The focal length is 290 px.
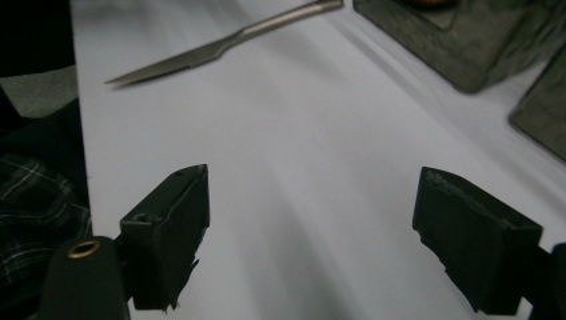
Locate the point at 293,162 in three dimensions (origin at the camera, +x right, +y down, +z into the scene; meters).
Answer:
(0.007, 0.001, 0.186)

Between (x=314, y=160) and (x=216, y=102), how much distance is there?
0.309ft

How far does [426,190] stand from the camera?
0.092m

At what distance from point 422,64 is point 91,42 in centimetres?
31.5

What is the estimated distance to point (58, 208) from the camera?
0.281 m

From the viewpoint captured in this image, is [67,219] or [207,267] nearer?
[207,267]

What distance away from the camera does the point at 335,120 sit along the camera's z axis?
20.2cm

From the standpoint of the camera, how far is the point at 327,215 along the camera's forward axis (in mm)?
163

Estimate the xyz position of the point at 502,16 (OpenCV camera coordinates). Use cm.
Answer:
(12.3, -8.0, 16.2)

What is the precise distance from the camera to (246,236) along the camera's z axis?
16.1 cm

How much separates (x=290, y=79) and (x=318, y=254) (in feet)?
0.458

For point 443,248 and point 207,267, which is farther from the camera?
point 207,267

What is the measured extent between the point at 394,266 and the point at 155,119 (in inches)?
7.56

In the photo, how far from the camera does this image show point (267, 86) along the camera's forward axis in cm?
23.0

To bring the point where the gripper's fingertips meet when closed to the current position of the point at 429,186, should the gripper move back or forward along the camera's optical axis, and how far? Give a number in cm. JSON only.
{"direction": "back", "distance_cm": 2.2}

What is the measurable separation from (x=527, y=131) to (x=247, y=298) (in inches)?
7.52

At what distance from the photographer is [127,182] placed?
0.192m

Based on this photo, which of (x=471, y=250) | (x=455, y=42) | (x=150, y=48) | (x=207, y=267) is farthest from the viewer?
(x=150, y=48)

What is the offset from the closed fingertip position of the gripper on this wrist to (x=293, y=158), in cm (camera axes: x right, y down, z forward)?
(-0.2, -0.8, 7.6)

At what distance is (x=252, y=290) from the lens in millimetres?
145

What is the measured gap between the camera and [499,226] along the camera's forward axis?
65 mm

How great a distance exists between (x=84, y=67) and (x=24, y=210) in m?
0.144

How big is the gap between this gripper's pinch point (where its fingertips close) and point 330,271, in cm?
6.2

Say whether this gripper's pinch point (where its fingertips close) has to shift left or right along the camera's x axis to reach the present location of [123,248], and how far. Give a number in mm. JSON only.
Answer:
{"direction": "left", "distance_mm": 44}

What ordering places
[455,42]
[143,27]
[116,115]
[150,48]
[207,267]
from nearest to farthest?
[207,267] < [455,42] < [116,115] < [150,48] < [143,27]

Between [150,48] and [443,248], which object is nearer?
[443,248]

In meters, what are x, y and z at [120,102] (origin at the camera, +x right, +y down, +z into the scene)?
(-0.133, -0.048, 0.238)
